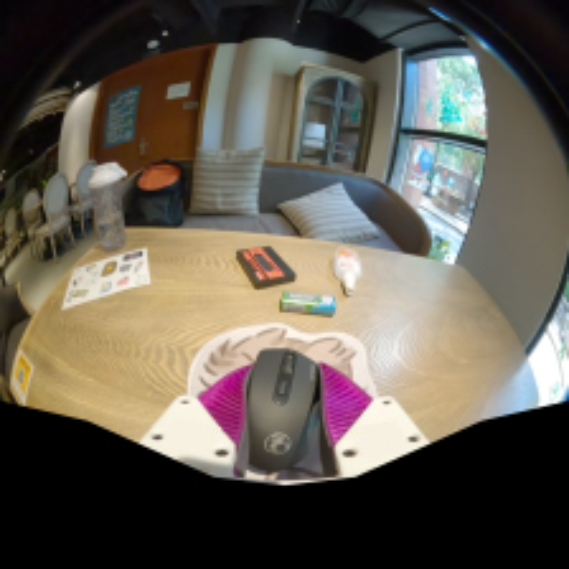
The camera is 9.3 inches above the tabletop.
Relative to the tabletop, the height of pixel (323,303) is 0.7 inches.
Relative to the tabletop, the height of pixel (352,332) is 0.0 inches.
